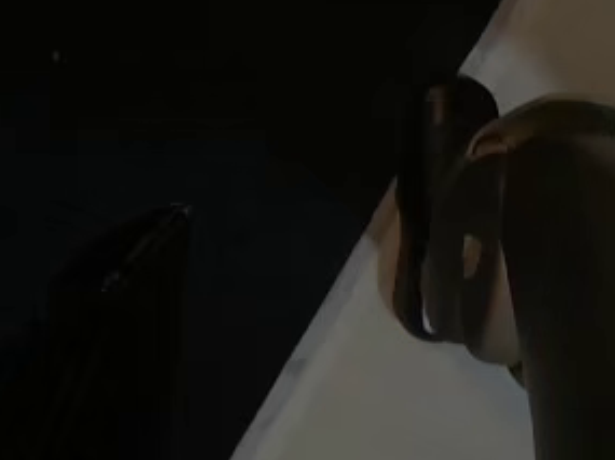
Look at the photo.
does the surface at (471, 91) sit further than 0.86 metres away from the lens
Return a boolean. false
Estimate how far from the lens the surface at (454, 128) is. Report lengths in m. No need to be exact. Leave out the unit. 0.59
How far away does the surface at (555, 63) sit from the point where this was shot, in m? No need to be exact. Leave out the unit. 0.61
